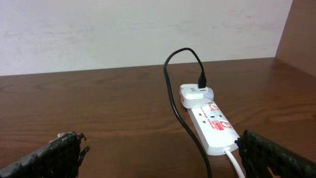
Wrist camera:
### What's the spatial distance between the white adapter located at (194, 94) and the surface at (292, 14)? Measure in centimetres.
approx. 53.4 centimetres

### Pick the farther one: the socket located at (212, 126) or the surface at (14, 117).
the surface at (14, 117)

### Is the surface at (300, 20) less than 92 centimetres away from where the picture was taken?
yes

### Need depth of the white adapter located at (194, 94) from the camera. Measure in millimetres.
approx. 346 millimetres

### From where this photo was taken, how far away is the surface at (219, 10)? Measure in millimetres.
approx. 553 millimetres

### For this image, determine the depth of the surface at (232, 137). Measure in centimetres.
approx. 28.4 centimetres

